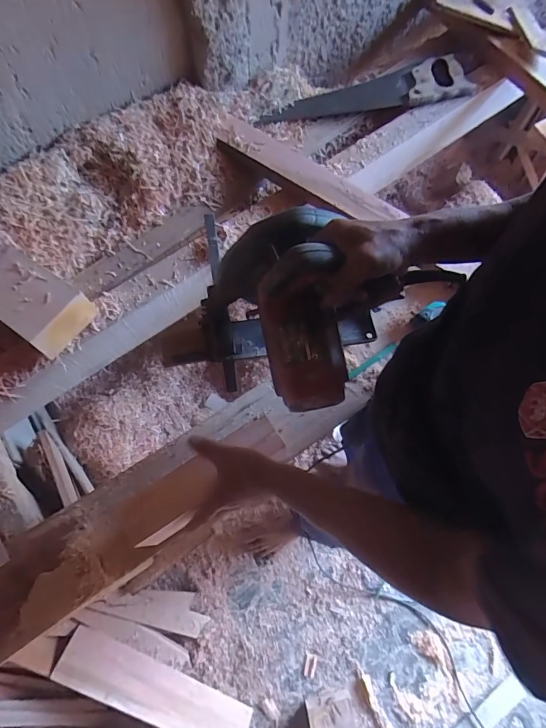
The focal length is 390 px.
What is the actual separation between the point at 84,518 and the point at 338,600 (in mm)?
878

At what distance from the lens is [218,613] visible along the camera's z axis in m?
1.154

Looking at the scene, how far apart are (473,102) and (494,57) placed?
125 mm

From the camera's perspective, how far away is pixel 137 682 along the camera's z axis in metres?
0.957

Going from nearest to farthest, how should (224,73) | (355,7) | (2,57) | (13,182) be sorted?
(2,57)
(13,182)
(224,73)
(355,7)

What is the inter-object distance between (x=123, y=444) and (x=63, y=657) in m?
0.522

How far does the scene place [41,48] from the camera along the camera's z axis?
2.011ft

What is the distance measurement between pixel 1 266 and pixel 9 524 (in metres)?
0.458

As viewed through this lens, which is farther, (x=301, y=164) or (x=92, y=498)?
(x=301, y=164)

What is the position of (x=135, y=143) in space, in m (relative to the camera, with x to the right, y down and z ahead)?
(-0.261, -0.420, 0.751)

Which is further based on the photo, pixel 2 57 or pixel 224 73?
pixel 224 73

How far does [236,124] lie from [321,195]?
0.235 metres

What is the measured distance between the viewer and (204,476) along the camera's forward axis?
52.8 cm

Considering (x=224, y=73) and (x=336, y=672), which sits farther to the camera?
(x=336, y=672)

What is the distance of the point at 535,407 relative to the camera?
0.665ft

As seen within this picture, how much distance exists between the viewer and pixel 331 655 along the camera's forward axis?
1128 millimetres

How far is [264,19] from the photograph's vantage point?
2.504ft

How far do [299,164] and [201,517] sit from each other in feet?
2.263

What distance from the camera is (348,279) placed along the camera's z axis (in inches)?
16.24

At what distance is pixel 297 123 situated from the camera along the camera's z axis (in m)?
0.852

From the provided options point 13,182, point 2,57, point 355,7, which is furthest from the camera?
point 355,7

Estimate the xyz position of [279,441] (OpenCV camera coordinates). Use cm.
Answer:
(0.9, 10.9, 55.5)

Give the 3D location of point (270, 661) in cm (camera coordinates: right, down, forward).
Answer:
(-0.7, 84.9, 112.4)
